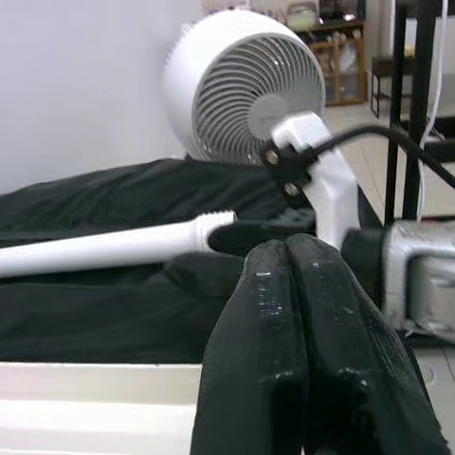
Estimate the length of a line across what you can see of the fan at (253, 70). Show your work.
Actual size ≈ 22.3 cm
Opposite edges: (174, 132), (297, 37)
Size in pixels = √((297 − 174)² + (132 − 37)²) = 155 px
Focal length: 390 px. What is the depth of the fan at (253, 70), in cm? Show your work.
Distance from the camera = focal length × actual size / size in pixels = 390 × 22.3 / 155 = 56.1 cm
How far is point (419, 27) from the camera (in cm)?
72.1
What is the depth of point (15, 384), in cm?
21.6
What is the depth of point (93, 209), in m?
0.46
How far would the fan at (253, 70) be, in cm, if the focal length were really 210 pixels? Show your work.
Distance from the camera = focal length × actual size / size in pixels = 210 × 22.3 / 155 = 30.2 cm
